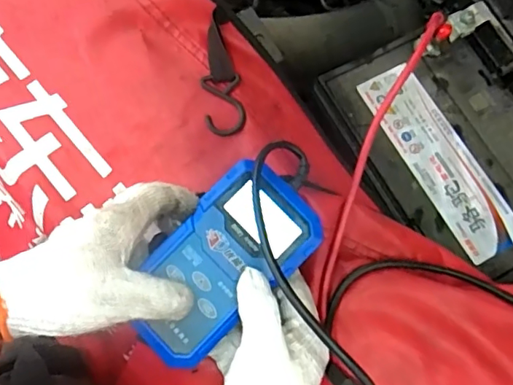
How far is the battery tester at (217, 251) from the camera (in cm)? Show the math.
Opposite edges: (139, 339), (295, 188)
Real span ≈ 15.2 cm
Span in pixels = √((295 − 139)² + (339 − 188)²) = 217 px
Focal length ≈ 520 px
Distance = focal length × real span ÷ span in pixels = 520 × 15.2 ÷ 217 = 36.4 cm
